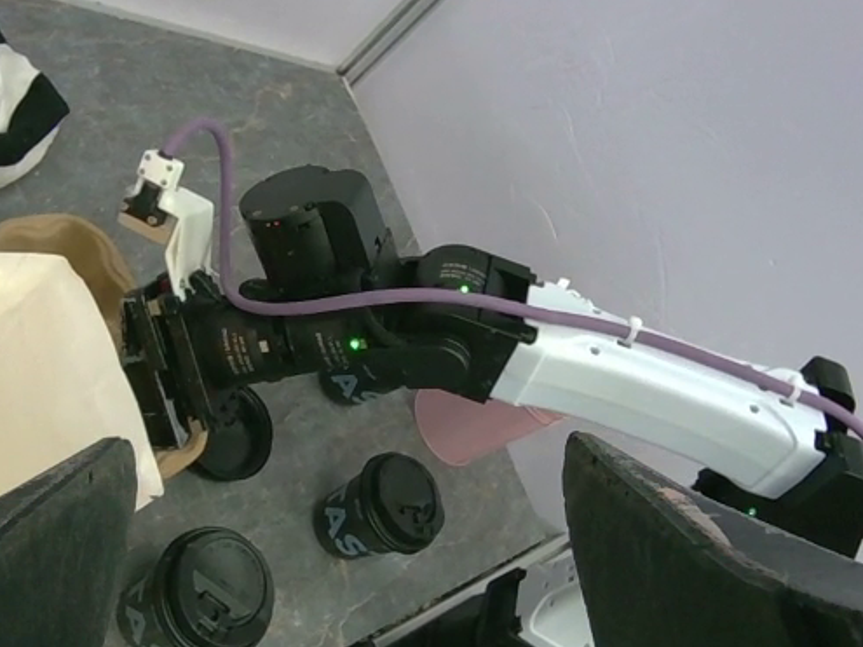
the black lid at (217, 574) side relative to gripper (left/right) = left
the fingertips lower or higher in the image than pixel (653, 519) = higher
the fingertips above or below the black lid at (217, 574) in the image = above
